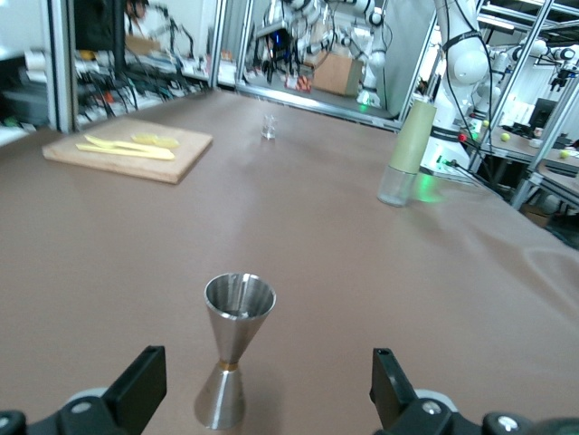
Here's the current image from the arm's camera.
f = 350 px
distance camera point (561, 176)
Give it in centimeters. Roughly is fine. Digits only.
185
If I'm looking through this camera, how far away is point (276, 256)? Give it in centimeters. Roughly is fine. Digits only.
51
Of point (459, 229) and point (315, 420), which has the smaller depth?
point (315, 420)
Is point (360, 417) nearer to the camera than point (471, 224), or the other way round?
point (360, 417)
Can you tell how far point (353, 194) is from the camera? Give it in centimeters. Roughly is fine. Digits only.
82
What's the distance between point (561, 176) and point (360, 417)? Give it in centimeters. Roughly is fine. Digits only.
211
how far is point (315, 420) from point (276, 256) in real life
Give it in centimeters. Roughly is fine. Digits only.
25
